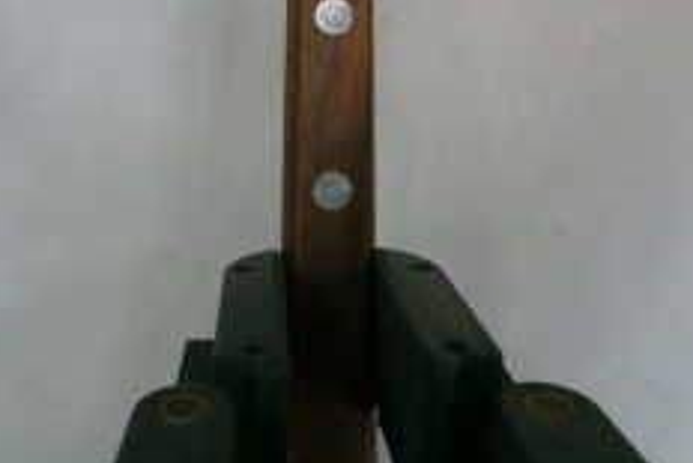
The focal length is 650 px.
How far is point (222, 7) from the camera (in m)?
0.125
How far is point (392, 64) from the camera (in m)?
0.130
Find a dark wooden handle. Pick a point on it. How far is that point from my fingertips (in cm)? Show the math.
Where the fingertips would meet: at (333, 297), depth ~ 11.2 cm
Dark wooden handle: at (330, 234), depth ~ 8.9 cm
Ahead = object depth - fingertip depth = 8.9 - 11.2 = -2.3 cm
Right of the fingertips ~ -0.3 cm
Down from the fingertips ~ -1.0 cm
Distance = sqrt(ahead**2 + right**2 + down**2) = sqrt((-2.3)**2 + (-0.3)**2 + (-1.0)**2) = 2.5 cm
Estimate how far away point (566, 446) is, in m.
0.061
